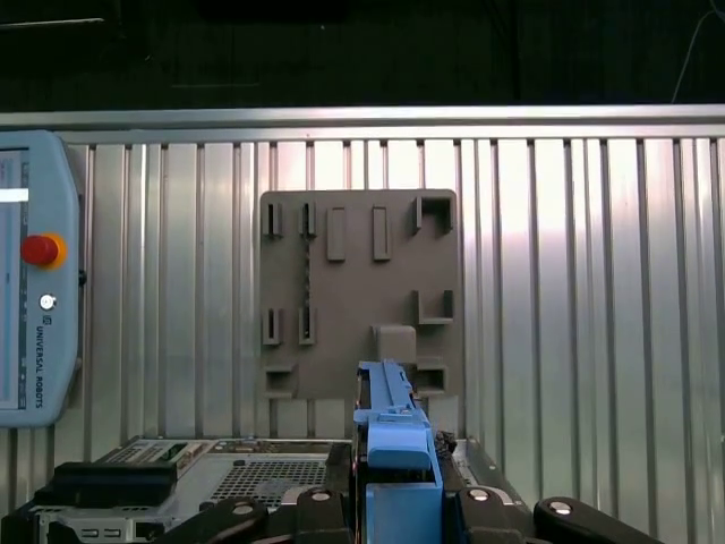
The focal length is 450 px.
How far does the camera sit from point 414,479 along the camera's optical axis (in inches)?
5.20

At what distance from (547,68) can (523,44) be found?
0.098m

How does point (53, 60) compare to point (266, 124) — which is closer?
point (266, 124)

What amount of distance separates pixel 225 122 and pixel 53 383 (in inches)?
12.40

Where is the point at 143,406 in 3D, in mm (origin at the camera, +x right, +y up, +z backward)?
(-229, -135, -470)

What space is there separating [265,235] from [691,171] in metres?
0.463

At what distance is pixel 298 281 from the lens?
46.7 cm

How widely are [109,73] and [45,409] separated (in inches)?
47.95

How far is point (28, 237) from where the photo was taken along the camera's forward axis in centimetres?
41.9

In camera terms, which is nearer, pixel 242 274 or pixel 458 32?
pixel 242 274

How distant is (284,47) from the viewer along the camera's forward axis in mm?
1301

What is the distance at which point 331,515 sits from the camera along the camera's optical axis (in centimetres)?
10.2

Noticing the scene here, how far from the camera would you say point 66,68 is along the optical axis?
1.305 metres

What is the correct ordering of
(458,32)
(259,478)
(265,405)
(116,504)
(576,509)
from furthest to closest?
1. (458,32)
2. (265,405)
3. (259,478)
4. (116,504)
5. (576,509)

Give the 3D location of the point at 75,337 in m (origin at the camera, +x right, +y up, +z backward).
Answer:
(-0.280, -0.058, -0.437)

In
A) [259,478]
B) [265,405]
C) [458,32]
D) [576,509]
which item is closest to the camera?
[576,509]

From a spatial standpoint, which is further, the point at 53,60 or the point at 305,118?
the point at 53,60

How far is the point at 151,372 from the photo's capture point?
47.2 centimetres

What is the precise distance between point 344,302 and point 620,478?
34.5 cm

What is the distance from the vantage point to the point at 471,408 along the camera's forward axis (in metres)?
0.472

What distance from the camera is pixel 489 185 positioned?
48.1cm

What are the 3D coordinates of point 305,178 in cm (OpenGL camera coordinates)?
(-5.9, 10.7, -48.0)

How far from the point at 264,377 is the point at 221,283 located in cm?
11.5
